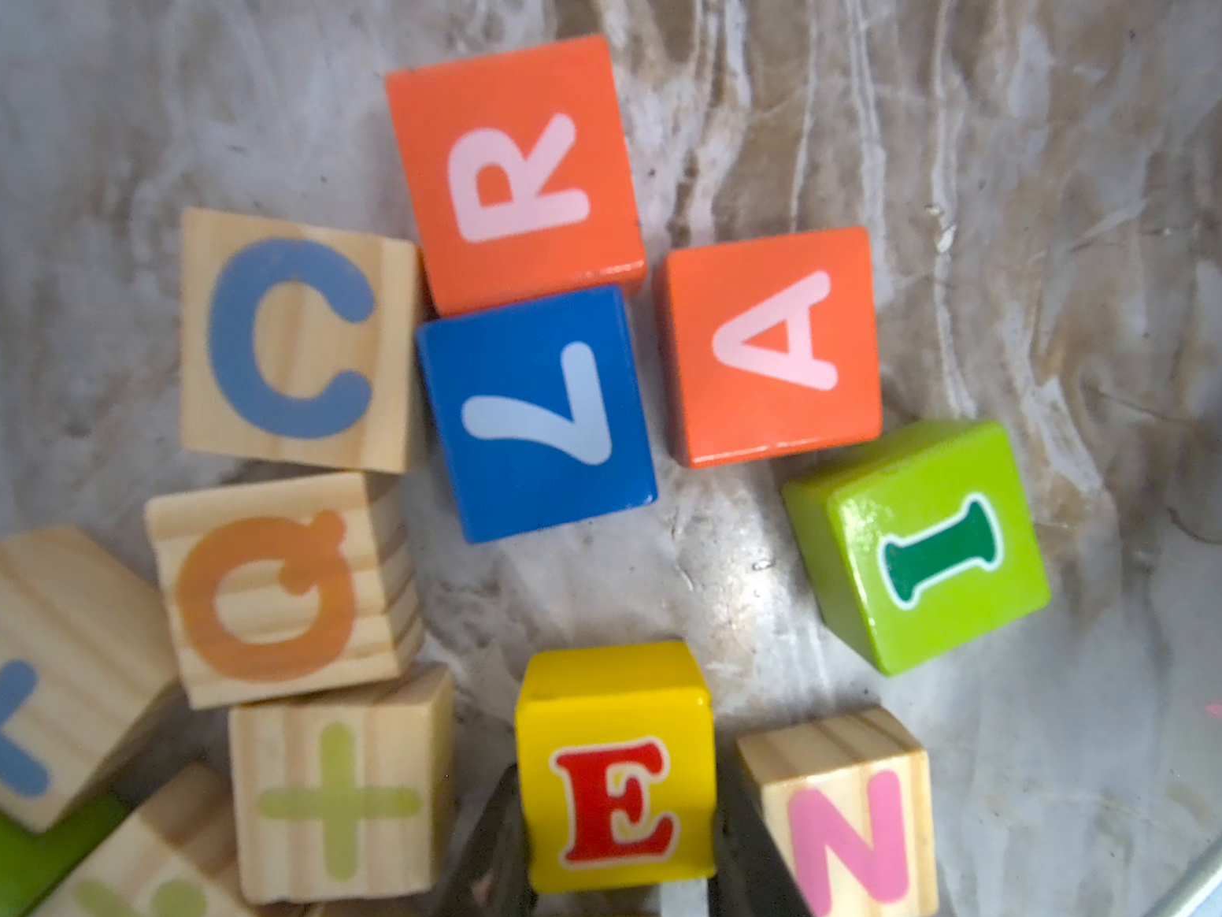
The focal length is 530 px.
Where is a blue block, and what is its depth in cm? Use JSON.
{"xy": [530, 376], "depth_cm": 7.5}
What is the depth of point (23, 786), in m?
0.076
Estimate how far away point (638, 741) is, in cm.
7.7
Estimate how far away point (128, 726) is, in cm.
7.6
